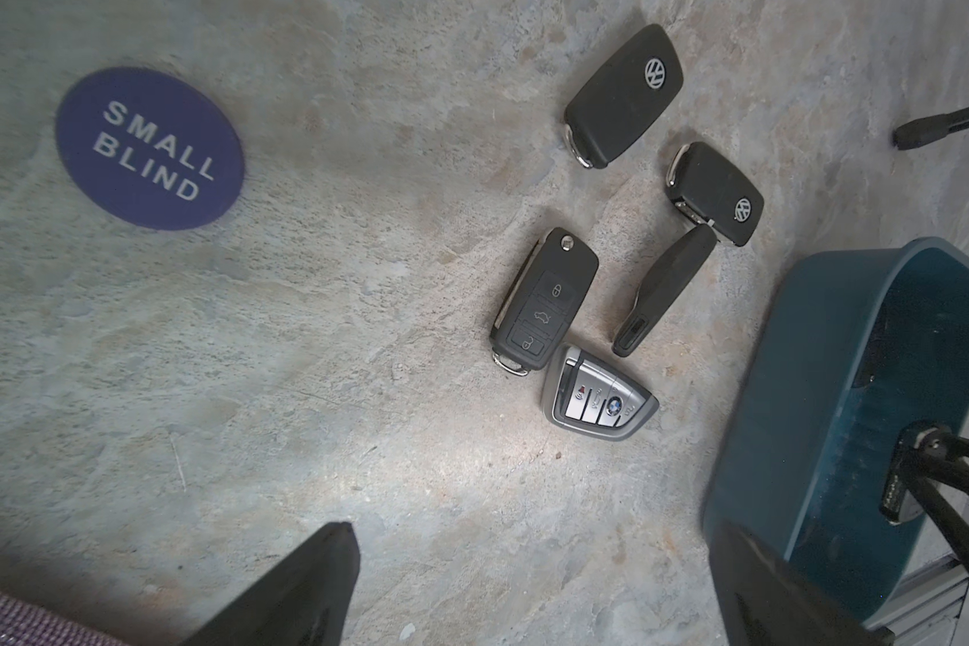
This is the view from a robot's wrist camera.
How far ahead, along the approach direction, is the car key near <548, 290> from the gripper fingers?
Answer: 10.2 cm from the fingertips.
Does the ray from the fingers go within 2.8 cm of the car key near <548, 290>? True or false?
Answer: true
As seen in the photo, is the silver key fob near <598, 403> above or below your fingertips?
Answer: The silver key fob near <598, 403> appears above the fingertips in the photo.
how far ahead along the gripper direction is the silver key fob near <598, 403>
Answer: The silver key fob near <598, 403> is 10.2 cm ahead.
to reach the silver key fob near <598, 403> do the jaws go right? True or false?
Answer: true
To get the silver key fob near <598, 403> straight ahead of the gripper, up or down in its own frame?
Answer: For pointing at the silver key fob near <598, 403>, the required vertical shift in the gripper frame is down.
